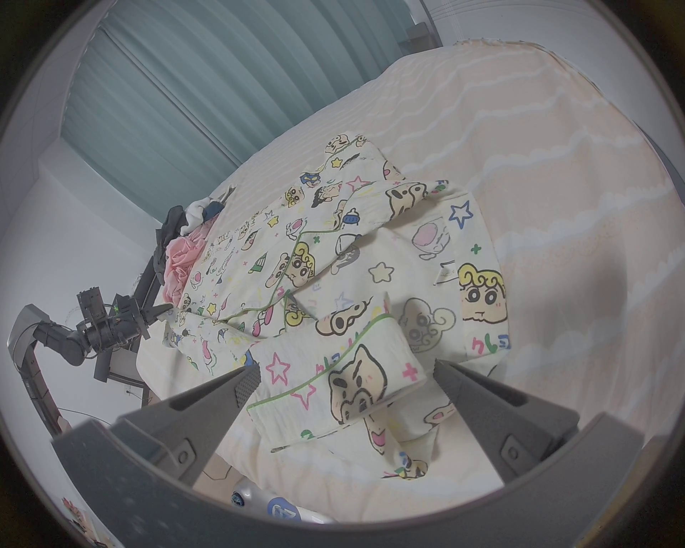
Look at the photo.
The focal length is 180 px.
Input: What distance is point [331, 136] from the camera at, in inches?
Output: 17.4 inches
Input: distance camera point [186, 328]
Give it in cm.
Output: 27.9 centimeters
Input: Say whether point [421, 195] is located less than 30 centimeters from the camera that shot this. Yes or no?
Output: Yes
